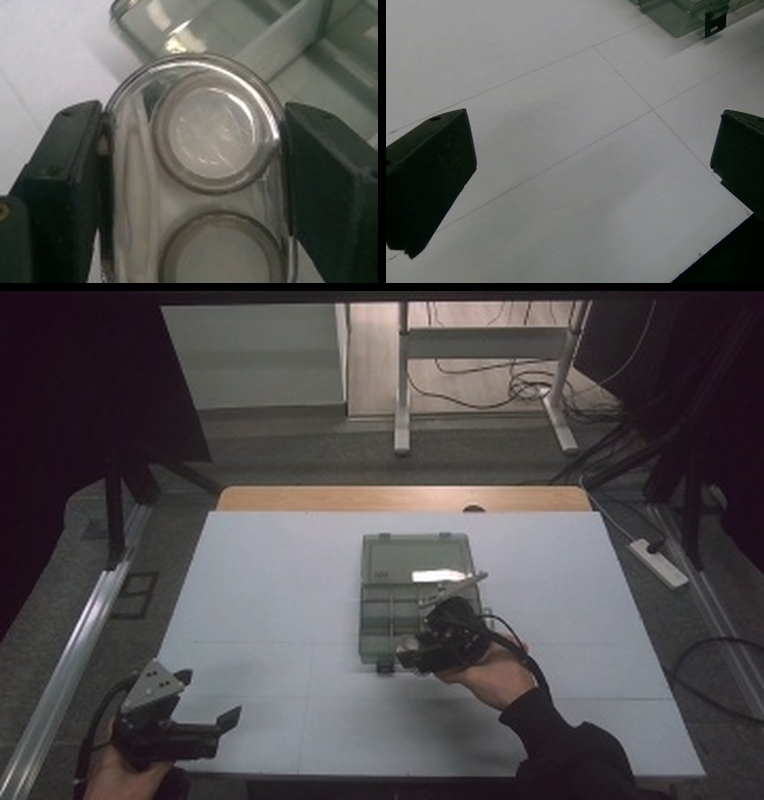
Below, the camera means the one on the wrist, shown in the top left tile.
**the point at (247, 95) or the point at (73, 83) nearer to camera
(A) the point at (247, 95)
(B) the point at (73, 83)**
A

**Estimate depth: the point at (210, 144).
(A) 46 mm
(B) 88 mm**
B

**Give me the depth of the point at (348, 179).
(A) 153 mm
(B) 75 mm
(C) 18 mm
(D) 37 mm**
B

